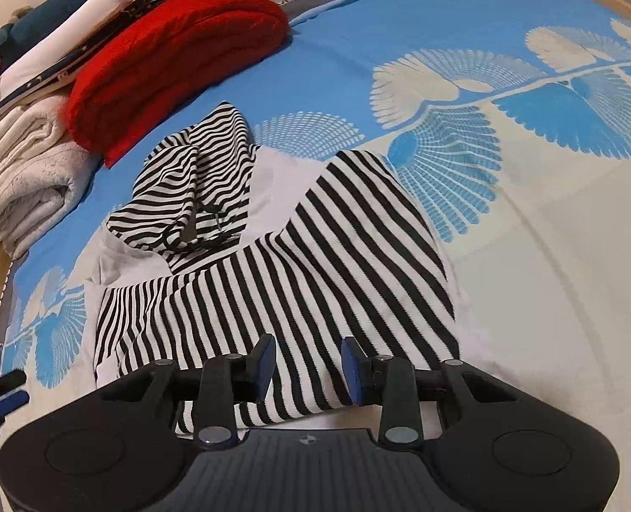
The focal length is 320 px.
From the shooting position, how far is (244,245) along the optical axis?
327 millimetres

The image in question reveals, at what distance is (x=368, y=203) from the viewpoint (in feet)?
0.864

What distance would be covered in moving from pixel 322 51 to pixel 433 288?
52.4 centimetres

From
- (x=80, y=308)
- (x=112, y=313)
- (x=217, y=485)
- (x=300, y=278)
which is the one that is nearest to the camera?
(x=217, y=485)

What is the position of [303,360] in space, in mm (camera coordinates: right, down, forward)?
(-9, 80, 234)

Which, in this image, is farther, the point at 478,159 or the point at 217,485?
the point at 478,159

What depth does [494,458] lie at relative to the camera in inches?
1.73

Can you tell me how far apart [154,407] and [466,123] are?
1.206 ft

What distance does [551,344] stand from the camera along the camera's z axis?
175 mm

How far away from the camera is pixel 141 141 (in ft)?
2.136

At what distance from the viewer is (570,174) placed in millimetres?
227

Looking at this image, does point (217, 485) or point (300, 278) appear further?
point (300, 278)

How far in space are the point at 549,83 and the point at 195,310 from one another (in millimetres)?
516

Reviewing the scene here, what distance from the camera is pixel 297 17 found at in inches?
26.78

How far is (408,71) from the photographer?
0.391 metres

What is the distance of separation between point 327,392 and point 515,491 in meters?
0.188

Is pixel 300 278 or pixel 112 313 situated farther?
pixel 112 313

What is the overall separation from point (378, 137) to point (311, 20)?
0.583m

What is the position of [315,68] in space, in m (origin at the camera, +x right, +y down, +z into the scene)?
(0.002, -0.333, 0.494)

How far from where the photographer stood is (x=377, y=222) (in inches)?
10.05

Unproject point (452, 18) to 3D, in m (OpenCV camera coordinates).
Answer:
(0.268, -0.467, 0.447)

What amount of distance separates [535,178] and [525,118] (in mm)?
97

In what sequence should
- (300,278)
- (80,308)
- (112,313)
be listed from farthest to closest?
(80,308), (112,313), (300,278)
